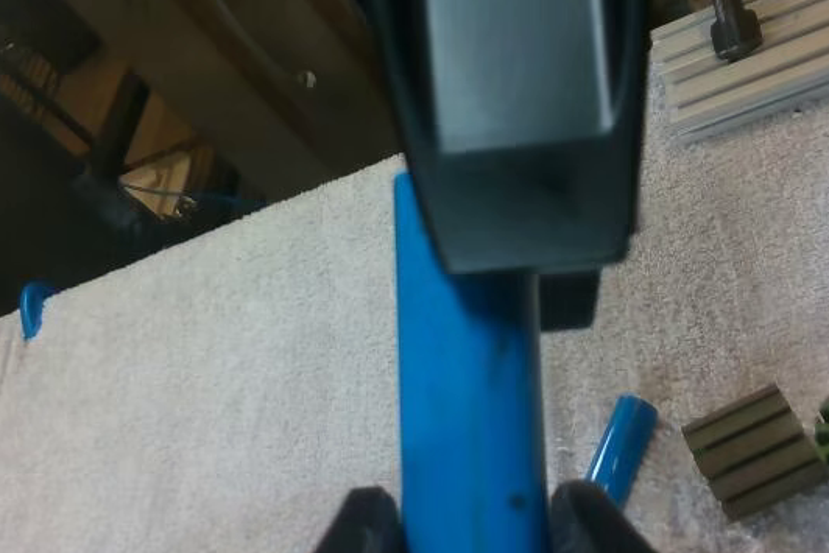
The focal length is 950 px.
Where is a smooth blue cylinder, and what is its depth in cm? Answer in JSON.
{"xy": [469, 382], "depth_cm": 9.5}
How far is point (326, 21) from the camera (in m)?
1.460
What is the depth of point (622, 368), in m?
0.441
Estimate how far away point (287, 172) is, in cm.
176.2
